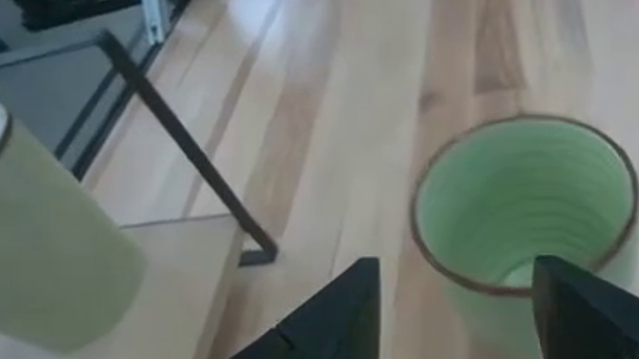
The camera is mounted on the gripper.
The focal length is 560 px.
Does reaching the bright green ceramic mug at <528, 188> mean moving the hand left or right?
right
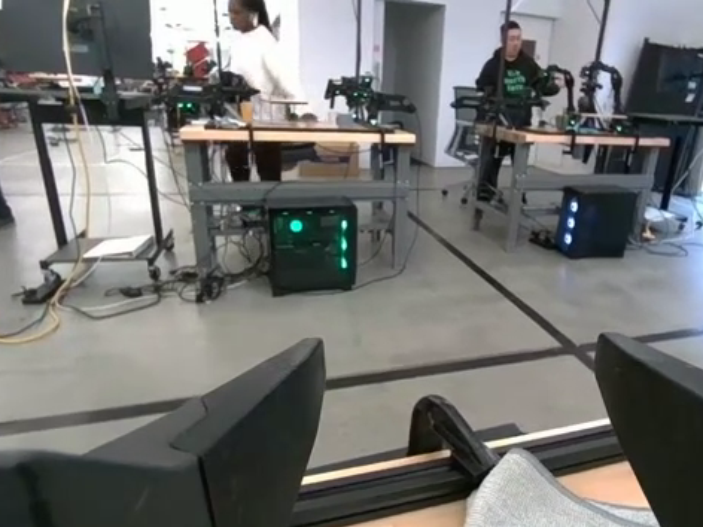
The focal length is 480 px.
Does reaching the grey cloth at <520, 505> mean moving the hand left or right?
right
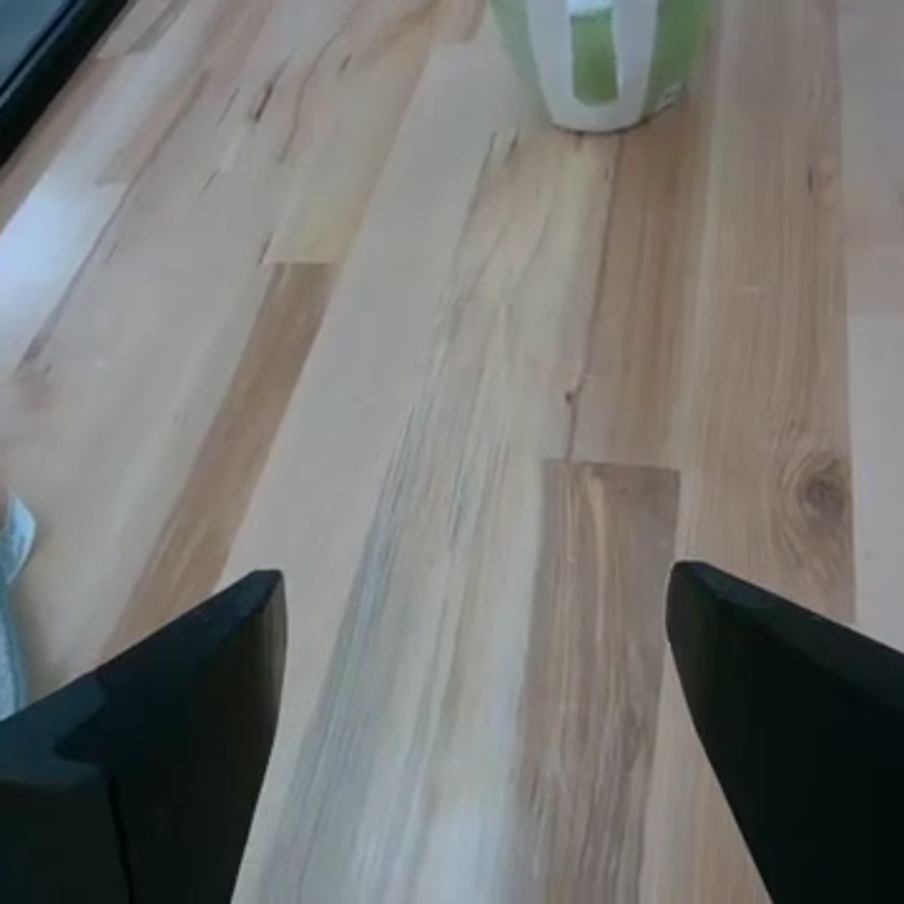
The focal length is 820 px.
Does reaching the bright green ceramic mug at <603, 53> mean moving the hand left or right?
right
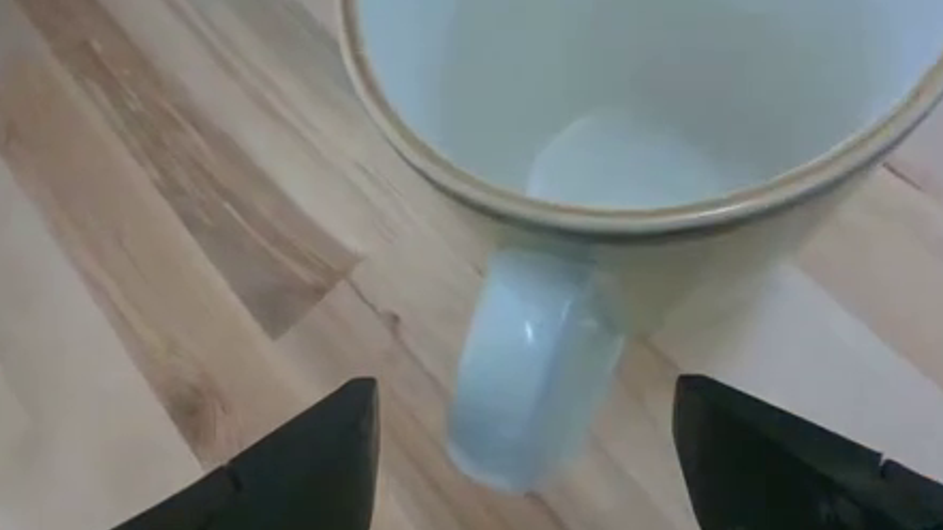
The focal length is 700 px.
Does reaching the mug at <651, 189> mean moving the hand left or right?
right
